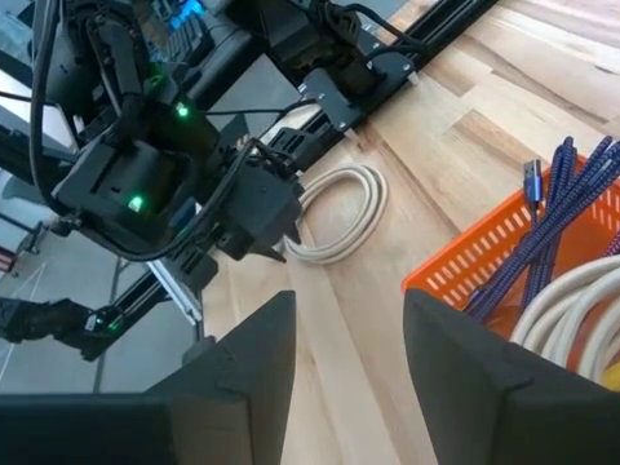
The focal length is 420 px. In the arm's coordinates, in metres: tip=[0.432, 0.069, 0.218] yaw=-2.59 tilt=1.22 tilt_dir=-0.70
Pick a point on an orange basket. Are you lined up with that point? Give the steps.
Orange basket: at (463, 265)
Where the gripper would land if lowered straight down: below the picture
Error right in the picture ≈ -0.020 m
Error up in the picture ≈ 0.137 m
Picture right, in the arm's axes = (cos(yaw), sin(yaw)) = (cos(-2.59), sin(-2.59)) = (-0.852, -0.524)
Picture up, in the arm's axes = (-sin(yaw), cos(yaw)) = (0.524, -0.852)
Move = error right × picture right + error up × picture up = -0.020 × (-0.852, -0.524) + 0.137 × (0.524, -0.852) = (0.089, -0.106) m
Goal = tip + move = (0.432, 0.069) + (0.089, -0.106) = (0.521, -0.037) m
Distance to move = √(0.089² + (-0.106)²) = 0.138 m
Lined up (within 0.02 m)? 0.138 ≥ 0.02, so no
